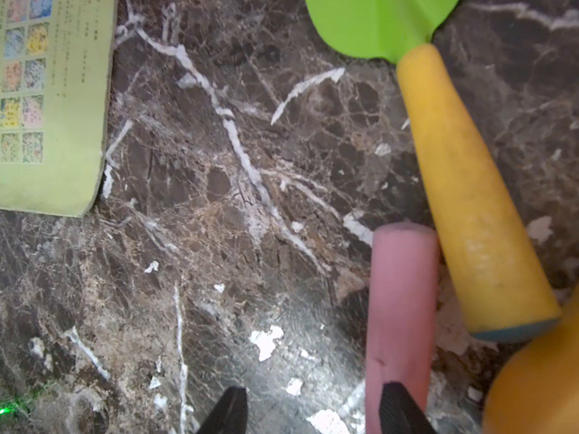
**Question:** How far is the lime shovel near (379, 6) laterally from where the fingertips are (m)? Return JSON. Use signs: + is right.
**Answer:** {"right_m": 0.030}

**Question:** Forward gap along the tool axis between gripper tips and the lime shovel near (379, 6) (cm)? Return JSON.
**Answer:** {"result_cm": 9.8}

